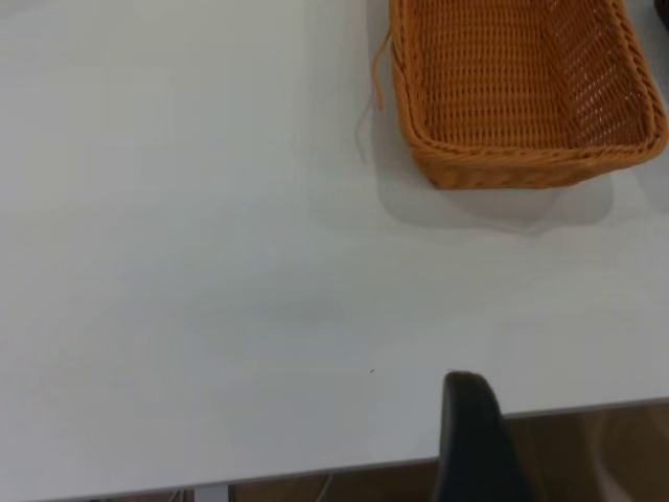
<question>Tell me how far into the scene the spot at pixel (645, 76) sits, measured from the camera.</question>
<answer>Close to 19.7 in.</answer>
<question>Given the spot at pixel (68, 268) and the spot at pixel (187, 52), return the one closer to the camera.</question>
<answer>Should be the spot at pixel (68, 268).</answer>
<question>Looking at this photo, what's the depth of the spot at pixel (445, 154)?</question>
<answer>Approximately 17.7 in.</answer>
<question>Can you tell how far the spot at pixel (582, 246) is from the camera?</question>
<answer>Somewhere near 20.8 in.</answer>
